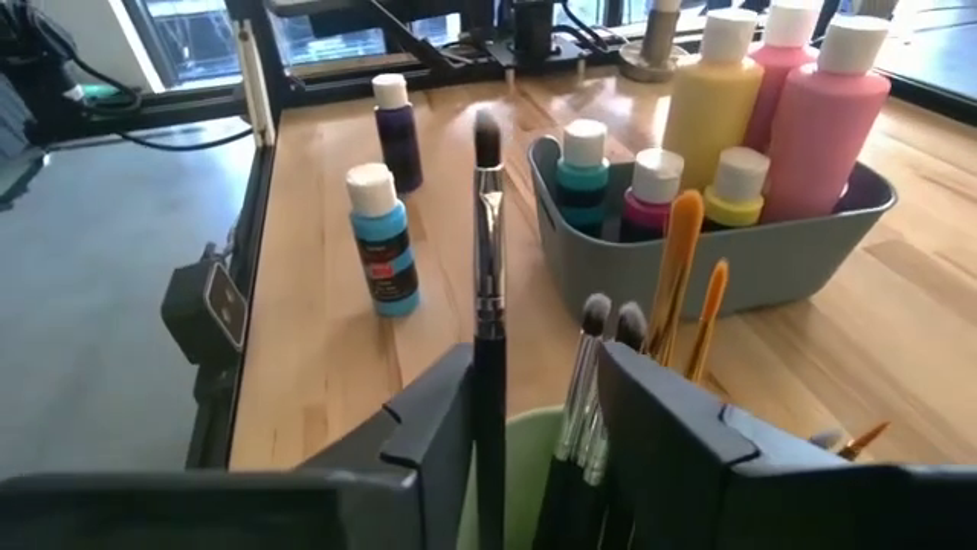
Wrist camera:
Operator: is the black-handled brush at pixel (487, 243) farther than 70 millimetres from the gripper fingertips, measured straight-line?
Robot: no
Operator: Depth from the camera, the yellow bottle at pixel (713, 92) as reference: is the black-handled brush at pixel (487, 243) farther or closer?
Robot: closer
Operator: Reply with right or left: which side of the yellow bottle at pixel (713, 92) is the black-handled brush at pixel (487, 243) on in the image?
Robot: left
